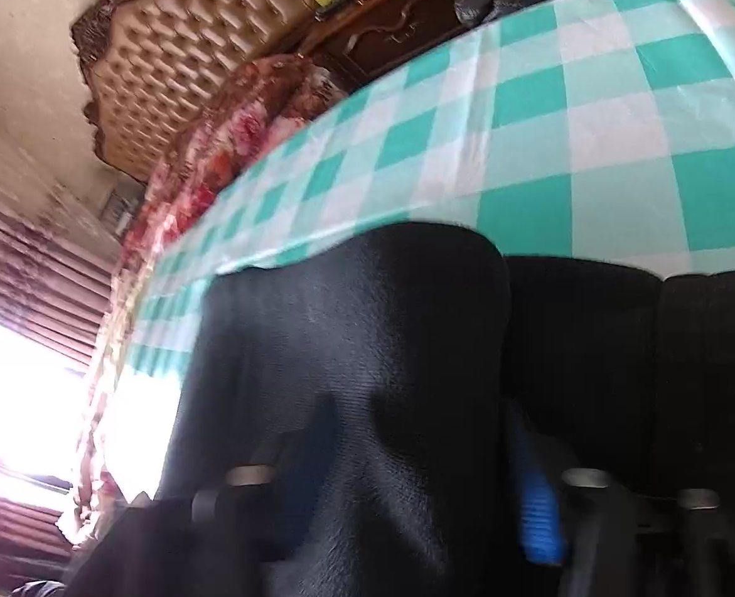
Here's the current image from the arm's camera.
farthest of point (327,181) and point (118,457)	Point (118,457)
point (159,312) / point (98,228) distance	234.0 centimeters
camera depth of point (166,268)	86.0 centimeters
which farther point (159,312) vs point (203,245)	Point (159,312)
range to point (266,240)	42.5 centimeters
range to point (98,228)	236.2 centimeters
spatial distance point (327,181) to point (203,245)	37.7 centimeters
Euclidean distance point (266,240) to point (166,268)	57.9 centimeters
